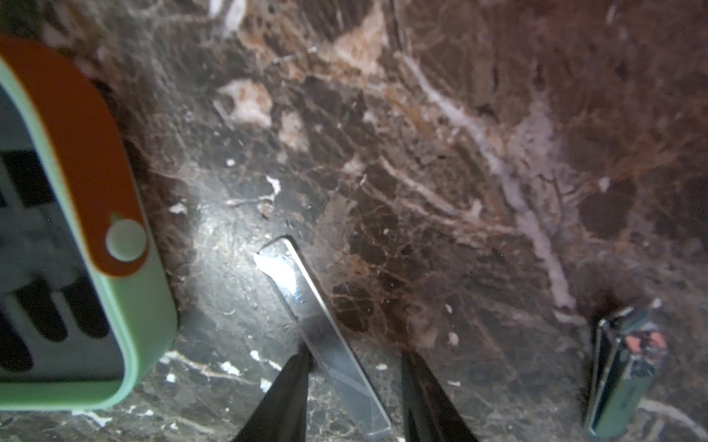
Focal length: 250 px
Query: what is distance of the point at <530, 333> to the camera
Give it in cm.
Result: Roughly 8.8cm.
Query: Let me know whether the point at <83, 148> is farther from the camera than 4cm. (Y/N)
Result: Y
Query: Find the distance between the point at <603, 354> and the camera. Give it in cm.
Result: 8.4cm, roughly.
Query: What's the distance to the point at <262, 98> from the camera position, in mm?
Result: The point at <262, 98> sits about 71mm away.
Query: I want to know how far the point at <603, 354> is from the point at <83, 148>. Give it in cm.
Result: roughly 16.7cm
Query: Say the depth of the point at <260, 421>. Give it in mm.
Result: That's 63mm.
